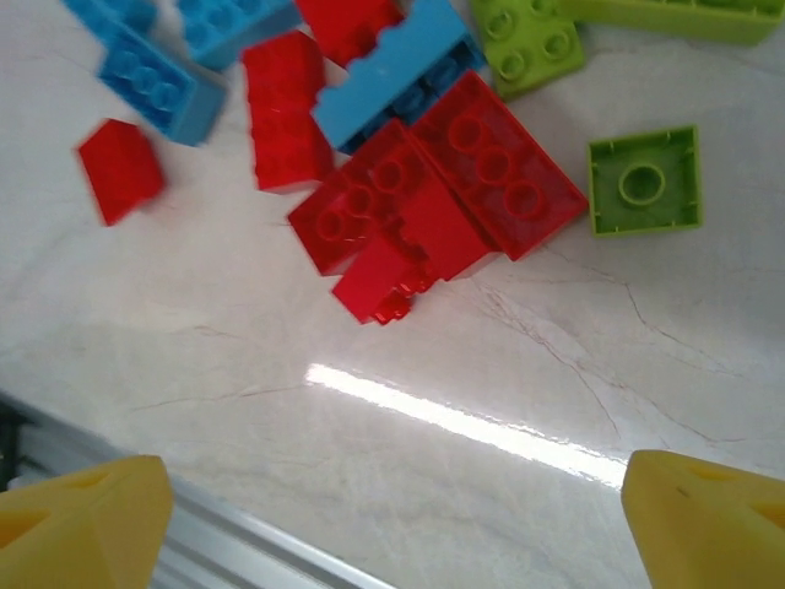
If they were exactly equal in size, which would fill more of the frame: the small red studded plastic block at (118,158) or the bigger green brick at (731,21)?
the bigger green brick
Which direction in the picture, right or left, would the bigger green brick at (731,21) travel if it were pushed directly toward the gripper?
left
Sorting detections by x ascending, would the small red studded plastic block at (118,158) come before or after an object sitting exactly at the image centre?
before
If the small red studded plastic block at (118,158) were moved halfway toward the bigger green brick at (731,21), would it then be right of the bigger green brick at (731,21) in the camera's view?
no
If a sensor reports each object's distance from the lens in meters, which reading would be lower, the bigger green brick at (731,21) or the small red studded plastic block at (118,158)?
the bigger green brick
